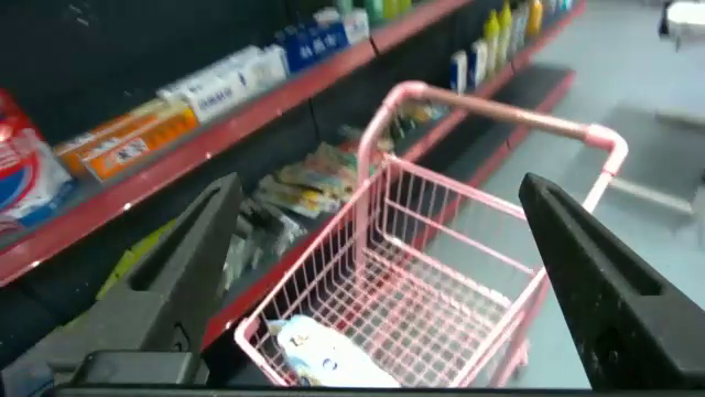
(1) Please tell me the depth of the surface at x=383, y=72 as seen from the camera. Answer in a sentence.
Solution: In this image, the depth of the surface at x=383, y=72 is roughly 134.5 cm.
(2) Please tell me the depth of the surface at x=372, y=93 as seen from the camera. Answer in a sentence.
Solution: In this image, the depth of the surface at x=372, y=93 is roughly 134.3 cm.
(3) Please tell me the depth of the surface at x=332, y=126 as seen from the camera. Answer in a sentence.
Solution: In this image, the depth of the surface at x=332, y=126 is roughly 126.0 cm.
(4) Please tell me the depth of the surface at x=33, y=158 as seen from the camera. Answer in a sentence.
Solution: In this image, the depth of the surface at x=33, y=158 is roughly 51.6 cm.
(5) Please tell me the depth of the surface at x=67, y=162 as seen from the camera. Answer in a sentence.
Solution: In this image, the depth of the surface at x=67, y=162 is roughly 57.2 cm.
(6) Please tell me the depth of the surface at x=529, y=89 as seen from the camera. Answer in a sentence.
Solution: In this image, the depth of the surface at x=529, y=89 is roughly 185.7 cm.
